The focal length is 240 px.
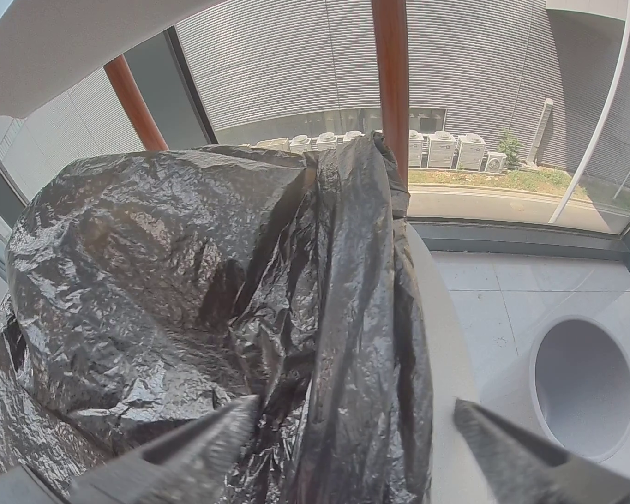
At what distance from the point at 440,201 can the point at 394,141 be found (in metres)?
0.491

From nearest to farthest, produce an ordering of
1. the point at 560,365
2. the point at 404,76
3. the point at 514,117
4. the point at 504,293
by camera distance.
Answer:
1. the point at 404,76
2. the point at 560,365
3. the point at 514,117
4. the point at 504,293

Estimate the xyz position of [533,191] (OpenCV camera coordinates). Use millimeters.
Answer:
(616, -198, 519)

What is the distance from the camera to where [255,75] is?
484 mm

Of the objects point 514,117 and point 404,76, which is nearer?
point 404,76

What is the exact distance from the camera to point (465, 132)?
1.569 ft

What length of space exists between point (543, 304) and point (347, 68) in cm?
76.6

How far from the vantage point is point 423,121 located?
19.24 inches

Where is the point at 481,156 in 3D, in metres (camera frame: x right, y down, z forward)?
(0.409, -0.256, 0.506)

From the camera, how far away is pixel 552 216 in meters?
0.547

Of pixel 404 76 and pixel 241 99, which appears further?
pixel 241 99

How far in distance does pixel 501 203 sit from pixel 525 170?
12.2 centimetres

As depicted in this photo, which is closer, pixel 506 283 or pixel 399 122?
pixel 399 122

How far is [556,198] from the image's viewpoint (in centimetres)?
50.3

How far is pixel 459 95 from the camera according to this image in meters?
0.422

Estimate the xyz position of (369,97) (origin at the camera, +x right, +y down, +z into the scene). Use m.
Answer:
(0.110, -0.346, 0.480)

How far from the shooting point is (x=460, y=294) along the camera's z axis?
0.549 meters

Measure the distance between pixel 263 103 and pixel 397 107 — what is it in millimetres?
445

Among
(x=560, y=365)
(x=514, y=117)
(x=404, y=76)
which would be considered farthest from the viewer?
(x=514, y=117)

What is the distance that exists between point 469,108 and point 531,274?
49.7cm

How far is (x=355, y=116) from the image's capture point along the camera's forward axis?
1.705ft

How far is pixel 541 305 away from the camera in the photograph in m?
0.466

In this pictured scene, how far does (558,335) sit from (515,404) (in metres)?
0.142
